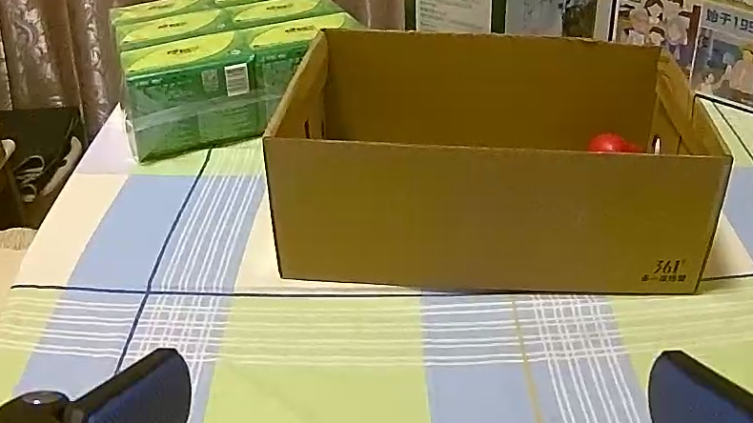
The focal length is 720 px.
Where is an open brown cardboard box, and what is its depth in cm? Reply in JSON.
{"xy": [487, 226], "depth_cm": 51.3}
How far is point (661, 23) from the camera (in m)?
0.839
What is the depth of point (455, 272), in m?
0.539
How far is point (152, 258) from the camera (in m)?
0.570
